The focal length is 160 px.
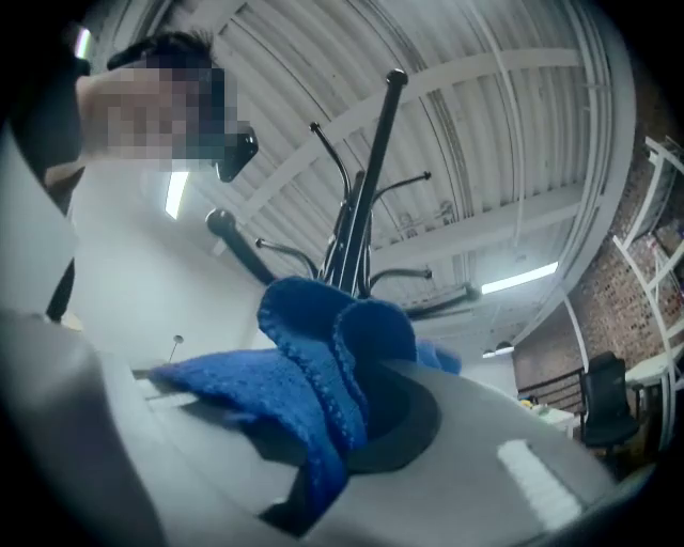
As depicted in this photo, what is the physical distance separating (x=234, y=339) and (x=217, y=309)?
24.25 inches

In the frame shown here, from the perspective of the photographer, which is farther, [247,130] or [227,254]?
[227,254]

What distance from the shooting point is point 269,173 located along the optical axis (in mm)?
1582

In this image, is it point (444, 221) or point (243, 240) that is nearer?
point (243, 240)

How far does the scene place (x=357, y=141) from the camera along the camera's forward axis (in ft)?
4.125

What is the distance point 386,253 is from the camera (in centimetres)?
218.6

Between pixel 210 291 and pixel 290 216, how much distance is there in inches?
78.86

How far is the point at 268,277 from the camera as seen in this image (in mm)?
120

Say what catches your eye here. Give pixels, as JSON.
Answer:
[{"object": "cloth", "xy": [321, 395]}, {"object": "pole", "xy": [362, 203]}]

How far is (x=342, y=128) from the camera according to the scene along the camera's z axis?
1002mm

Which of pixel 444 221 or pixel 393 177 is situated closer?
pixel 393 177

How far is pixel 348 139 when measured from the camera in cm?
124.9

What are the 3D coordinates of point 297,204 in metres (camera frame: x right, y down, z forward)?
(-0.599, -0.805, 1.889)

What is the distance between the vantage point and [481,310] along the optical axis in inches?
116.35

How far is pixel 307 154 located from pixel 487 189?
75.24 inches

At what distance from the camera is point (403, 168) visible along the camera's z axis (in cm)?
139.8

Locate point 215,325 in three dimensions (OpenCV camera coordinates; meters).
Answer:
(-2.247, 0.971, 2.257)

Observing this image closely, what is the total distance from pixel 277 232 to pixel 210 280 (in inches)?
62.46
